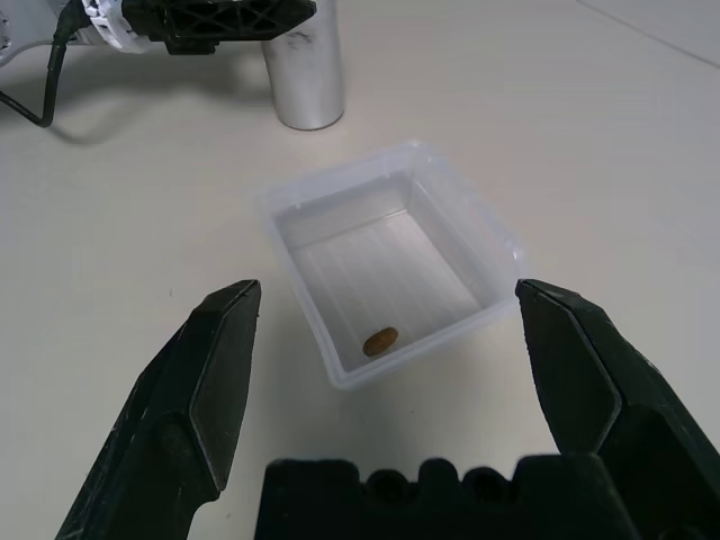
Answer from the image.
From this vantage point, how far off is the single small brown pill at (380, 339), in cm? About 22 centimetres.
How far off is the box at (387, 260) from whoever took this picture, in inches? Roughly 10 inches.
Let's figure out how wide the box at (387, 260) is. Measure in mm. 121 millimetres or so.
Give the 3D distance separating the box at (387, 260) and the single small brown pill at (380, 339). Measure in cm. Best guess: 6 centimetres.
